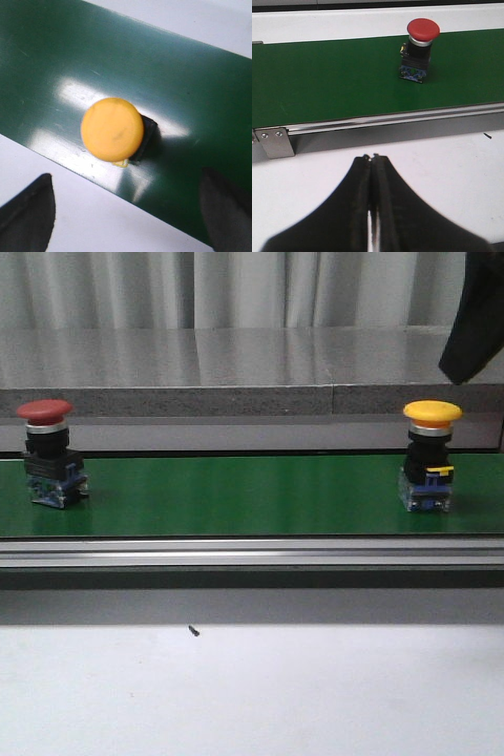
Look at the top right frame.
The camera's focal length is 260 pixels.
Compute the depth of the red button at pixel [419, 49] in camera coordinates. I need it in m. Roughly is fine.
0.31 metres

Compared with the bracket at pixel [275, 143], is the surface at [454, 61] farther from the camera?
yes

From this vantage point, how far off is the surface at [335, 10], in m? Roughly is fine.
0.56 metres

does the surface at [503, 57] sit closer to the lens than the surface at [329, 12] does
yes

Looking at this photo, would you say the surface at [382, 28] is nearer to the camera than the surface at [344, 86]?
no

